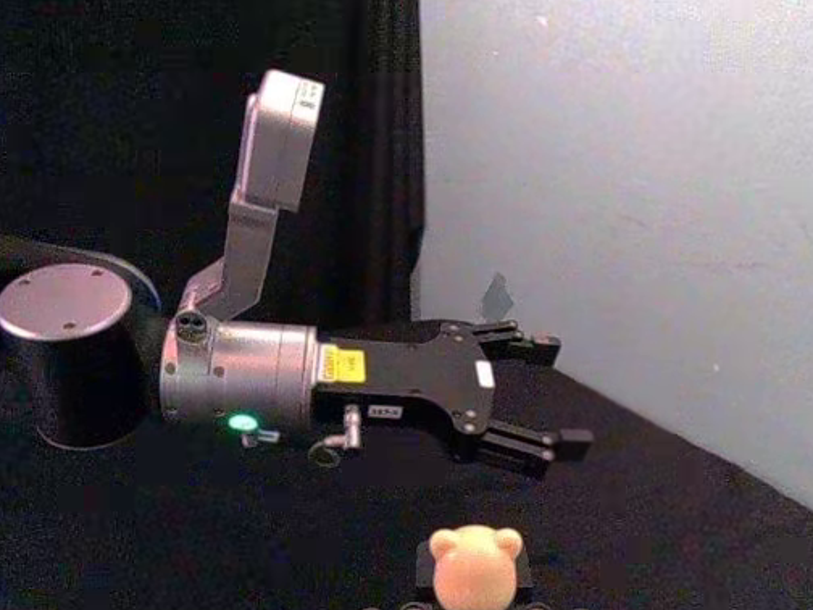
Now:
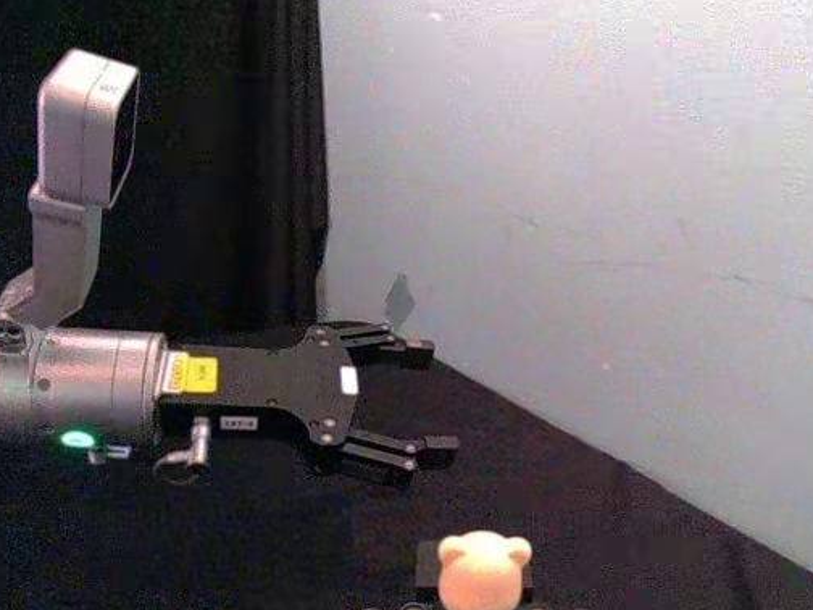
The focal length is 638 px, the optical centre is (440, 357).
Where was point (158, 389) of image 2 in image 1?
[314, 378]
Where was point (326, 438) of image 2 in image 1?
[469, 427]
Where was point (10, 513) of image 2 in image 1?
[158, 491]
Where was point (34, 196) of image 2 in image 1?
[234, 201]
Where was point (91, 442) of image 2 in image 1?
[253, 426]
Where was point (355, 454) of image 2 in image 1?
[496, 443]
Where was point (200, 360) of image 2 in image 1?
[349, 352]
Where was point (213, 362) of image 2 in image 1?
[360, 354]
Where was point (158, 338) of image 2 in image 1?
[313, 330]
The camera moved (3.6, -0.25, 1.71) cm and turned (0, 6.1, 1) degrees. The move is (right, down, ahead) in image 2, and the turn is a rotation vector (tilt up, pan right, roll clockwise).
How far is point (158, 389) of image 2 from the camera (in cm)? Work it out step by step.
In image 1: (314, 378)
Lens distortion: small
Corrected for the turn = (314, 378) rotated by (0, -6.1, -1) degrees = (242, 381)
Shift in x = 242 - 158 = 84 px
Pixels from centre = 242 - 440 = -198 px
Depth = (focal length × move right - pixels from centre × move ahead) / shift = (638 × 3.6 - (-198) × 1.71) / 84 = (2296.8 - (-338.58)) / 84 = 2635.38 / 84 = 31.4 cm
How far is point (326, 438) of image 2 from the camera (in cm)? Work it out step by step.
In image 1: (469, 427)
Lens distortion: small
Corrected for the turn = (469, 427) rotated by (0, -6.1, -1) degrees = (402, 427)
Shift in x = 402 - 326 = 76 px
Pixels from centre = 402 - 440 = -38 px
Depth = (focal length × move right - pixels from centre × move ahead) / shift = (638 × 3.6 - (-38) × 1.71) / 76 = (2296.8 - (-64.98)) / 76 = 2361.78 / 76 = 31.1 cm
